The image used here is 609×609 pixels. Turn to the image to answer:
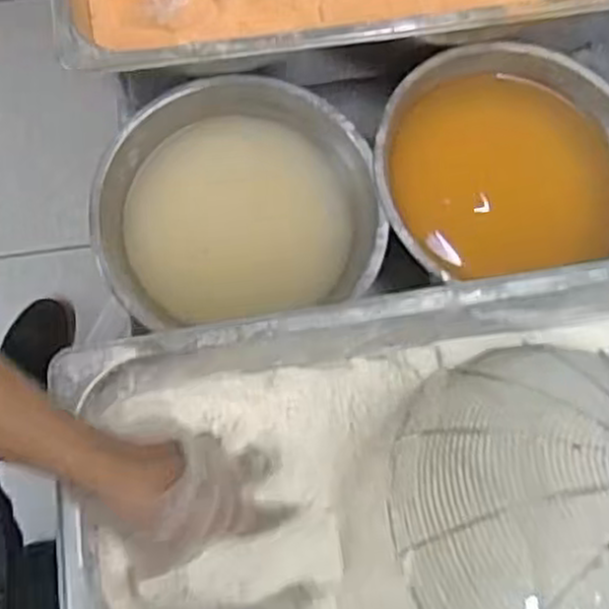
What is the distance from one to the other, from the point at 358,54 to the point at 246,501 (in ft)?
1.299

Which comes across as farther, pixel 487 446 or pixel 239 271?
pixel 239 271

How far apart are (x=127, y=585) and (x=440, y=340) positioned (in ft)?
0.970

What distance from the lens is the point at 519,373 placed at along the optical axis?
24.21 inches

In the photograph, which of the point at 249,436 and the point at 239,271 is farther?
the point at 239,271

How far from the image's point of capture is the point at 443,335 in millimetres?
653

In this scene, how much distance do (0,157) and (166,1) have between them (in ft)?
3.609

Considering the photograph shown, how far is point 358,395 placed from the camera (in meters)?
0.653

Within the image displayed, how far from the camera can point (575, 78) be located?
67.7 cm

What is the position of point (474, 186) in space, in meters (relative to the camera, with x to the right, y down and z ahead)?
(0.141, -0.101, 0.652)

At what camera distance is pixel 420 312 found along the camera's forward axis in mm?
543

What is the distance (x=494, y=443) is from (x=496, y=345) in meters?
0.121

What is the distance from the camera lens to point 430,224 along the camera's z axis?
2.172 feet

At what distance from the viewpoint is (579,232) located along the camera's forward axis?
63.5cm

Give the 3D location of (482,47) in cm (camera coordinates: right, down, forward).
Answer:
(15.9, -23.0, 67.3)

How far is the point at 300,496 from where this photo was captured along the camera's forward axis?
624mm

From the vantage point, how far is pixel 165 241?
27.16 inches

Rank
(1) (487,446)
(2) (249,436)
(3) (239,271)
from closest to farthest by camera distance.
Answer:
(1) (487,446), (2) (249,436), (3) (239,271)

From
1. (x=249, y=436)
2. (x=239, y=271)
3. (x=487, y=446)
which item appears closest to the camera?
(x=487, y=446)

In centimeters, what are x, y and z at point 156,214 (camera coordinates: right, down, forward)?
(-13.3, -8.2, 68.1)

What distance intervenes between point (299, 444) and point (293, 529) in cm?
6.9

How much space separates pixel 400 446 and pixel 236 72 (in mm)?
324
